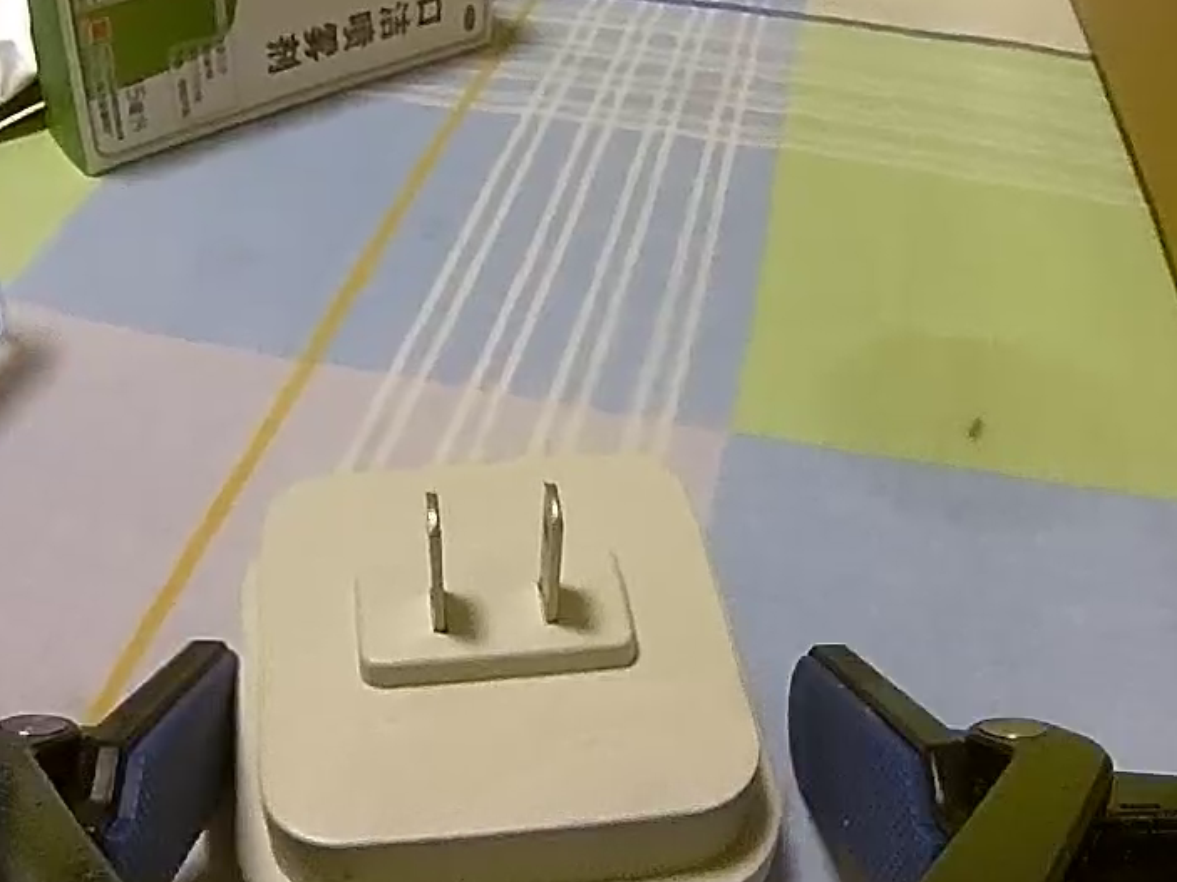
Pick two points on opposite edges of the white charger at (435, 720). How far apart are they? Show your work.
Physical size ≈ 5.2 cm
Edge pixels: (239, 732), (751, 702)
Apparent size = sqrt((751 - 239)^2 + (732 - 702)^2) = 513 px
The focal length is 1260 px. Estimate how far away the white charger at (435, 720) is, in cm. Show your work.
Depth = focal length * physical size / apparent size = 1260 * 5.2 / 513 = 12.8 cm
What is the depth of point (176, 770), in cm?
11.3
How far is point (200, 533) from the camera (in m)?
0.194
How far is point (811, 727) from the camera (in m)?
0.126
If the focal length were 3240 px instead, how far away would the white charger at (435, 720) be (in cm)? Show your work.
Depth = focal length * physical size / apparent size = 3240 * 5.2 / 513 = 32.8 cm
